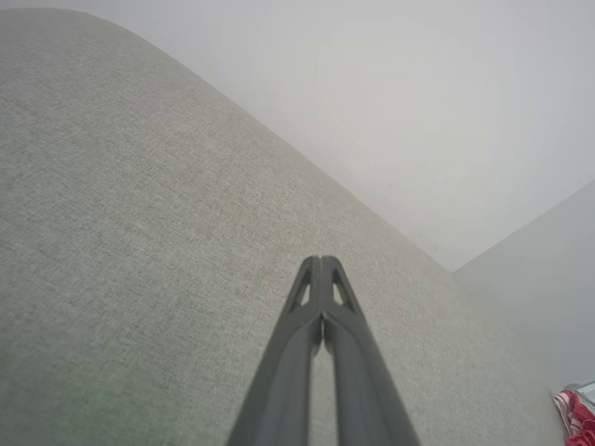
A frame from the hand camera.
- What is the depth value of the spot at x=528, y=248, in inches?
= 26.9
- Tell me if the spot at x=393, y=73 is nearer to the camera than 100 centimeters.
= yep
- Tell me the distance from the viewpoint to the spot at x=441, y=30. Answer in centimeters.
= 49.3
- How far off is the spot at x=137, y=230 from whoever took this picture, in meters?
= 0.208
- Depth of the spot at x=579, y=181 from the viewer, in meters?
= 0.593
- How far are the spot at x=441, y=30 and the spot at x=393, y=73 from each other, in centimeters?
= 10.4
